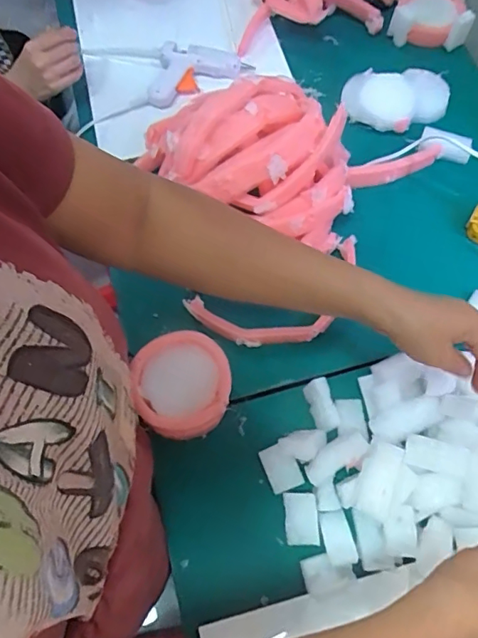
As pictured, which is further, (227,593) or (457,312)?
(227,593)

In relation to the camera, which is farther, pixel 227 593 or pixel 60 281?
pixel 227 593

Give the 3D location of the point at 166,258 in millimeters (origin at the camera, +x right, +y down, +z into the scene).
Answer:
(-56, -47, 397)

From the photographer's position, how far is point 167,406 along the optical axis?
51.9 centimetres

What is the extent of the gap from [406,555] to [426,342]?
0.229 meters

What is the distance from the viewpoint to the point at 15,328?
244 millimetres

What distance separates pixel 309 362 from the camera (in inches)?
23.44

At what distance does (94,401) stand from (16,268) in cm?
8.7

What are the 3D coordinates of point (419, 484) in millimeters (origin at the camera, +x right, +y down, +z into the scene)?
(176, 161, 496)

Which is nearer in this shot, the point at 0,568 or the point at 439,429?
the point at 0,568

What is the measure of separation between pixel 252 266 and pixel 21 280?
0.187 m

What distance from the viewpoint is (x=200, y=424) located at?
52.0cm

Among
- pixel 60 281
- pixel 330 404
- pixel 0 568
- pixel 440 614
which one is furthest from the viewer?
pixel 330 404

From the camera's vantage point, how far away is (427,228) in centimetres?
67.9

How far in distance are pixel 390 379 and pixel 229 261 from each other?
0.788 ft

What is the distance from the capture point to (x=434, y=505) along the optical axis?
0.492 m

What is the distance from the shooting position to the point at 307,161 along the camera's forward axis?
22.36 inches

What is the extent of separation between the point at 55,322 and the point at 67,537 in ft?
0.426

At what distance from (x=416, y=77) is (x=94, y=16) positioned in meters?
0.581

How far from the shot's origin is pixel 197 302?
60.3 cm

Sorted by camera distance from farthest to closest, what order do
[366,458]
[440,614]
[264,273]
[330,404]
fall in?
[330,404] → [366,458] → [264,273] → [440,614]

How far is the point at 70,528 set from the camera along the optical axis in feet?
0.973

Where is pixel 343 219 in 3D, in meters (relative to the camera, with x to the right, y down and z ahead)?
(0.132, -0.125, 0.640)
